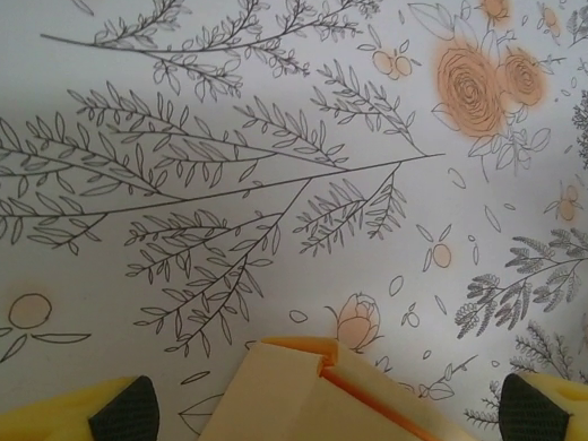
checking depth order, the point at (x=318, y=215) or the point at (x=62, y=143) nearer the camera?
The point at (x=62, y=143) is nearer.

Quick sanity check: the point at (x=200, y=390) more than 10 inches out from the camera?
No.

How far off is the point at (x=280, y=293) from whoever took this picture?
It's about 5.2 inches away.

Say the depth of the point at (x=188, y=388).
It's 4.6 inches away.

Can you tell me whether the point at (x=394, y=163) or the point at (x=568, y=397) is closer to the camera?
The nearer one is the point at (x=568, y=397).

